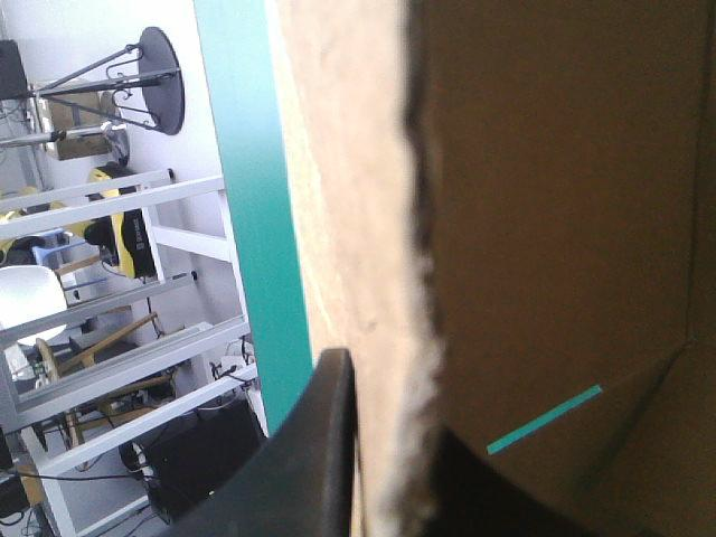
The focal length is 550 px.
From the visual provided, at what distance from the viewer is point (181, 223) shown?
8.338 feet

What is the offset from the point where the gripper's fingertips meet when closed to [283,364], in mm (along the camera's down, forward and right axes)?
(90, 424, -70)

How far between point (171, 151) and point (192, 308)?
2.660ft

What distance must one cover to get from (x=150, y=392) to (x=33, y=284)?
807mm

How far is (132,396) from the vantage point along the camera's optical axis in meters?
2.912

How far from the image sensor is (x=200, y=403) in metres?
1.967

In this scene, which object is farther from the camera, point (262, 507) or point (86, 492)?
point (86, 492)

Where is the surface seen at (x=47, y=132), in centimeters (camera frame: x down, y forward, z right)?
(-58.4, 300.8, -164.5)

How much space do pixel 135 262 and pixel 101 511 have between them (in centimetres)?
121.1

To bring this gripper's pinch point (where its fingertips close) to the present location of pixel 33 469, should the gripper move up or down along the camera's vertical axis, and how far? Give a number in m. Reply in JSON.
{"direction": "down", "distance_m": 0.689}

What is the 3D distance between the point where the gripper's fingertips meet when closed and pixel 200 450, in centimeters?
211.5

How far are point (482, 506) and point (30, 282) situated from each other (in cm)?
319.9

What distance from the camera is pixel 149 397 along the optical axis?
9.694ft

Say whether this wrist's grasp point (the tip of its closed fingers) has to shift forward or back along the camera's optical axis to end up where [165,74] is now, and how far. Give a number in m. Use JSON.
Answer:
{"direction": "forward", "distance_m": 2.140}

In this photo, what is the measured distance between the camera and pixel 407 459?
0.075 meters

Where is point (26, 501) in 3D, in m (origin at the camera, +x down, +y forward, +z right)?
(0.817, 1.744, -1.022)

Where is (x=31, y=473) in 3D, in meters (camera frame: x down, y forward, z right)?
(0.722, 1.728, -0.993)

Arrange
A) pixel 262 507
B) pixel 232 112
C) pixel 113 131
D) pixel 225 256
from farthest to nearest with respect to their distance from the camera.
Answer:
pixel 113 131 > pixel 225 256 > pixel 232 112 > pixel 262 507

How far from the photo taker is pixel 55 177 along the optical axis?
12.401 feet

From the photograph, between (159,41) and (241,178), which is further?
(159,41)

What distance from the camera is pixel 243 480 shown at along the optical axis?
0.071 meters

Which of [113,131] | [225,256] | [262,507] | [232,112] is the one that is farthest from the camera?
[113,131]

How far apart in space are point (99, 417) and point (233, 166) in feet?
8.808

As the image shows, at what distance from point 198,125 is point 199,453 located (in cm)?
123.4

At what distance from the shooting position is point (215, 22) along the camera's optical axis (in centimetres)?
46.7

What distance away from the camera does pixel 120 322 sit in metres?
3.327

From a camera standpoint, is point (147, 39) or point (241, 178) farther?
point (147, 39)
